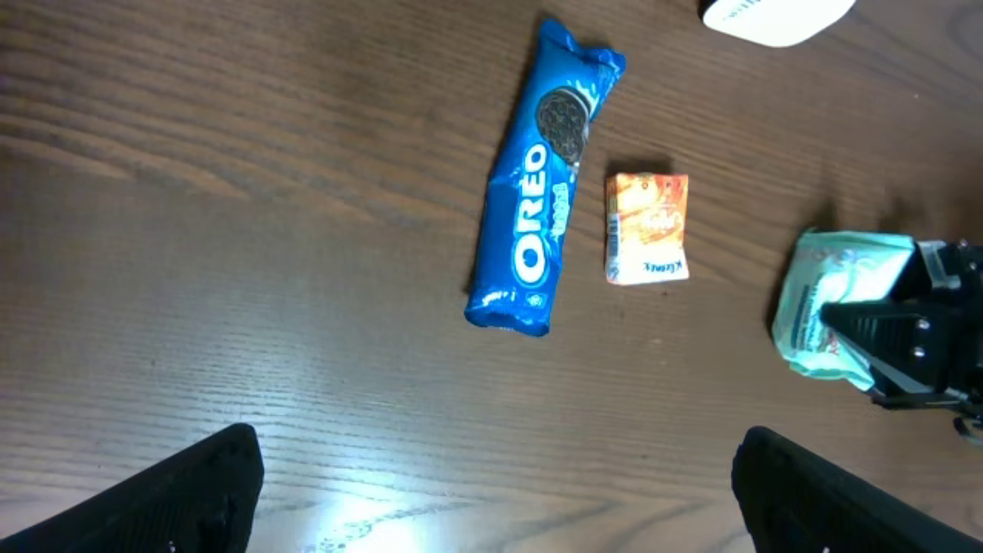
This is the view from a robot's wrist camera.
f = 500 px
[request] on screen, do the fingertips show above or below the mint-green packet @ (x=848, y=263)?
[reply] below
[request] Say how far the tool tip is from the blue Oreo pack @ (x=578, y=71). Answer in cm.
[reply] 27.6
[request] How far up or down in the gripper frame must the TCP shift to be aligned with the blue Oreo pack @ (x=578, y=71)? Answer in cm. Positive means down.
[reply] -5.1
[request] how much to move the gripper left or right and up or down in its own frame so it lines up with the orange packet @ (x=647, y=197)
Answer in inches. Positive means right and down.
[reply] [4.0, 1.0]
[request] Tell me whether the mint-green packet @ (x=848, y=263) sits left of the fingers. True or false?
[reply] false
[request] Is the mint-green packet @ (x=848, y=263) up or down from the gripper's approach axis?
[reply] down
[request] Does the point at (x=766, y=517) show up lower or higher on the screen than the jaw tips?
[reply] lower
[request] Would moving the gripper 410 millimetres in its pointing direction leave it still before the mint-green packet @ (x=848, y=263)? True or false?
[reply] false
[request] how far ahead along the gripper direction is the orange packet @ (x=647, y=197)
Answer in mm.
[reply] 251
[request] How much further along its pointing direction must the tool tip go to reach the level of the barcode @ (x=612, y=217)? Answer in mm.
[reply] 251
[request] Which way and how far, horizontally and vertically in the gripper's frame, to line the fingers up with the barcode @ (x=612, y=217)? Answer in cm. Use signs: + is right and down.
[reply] [7.9, 4.0]
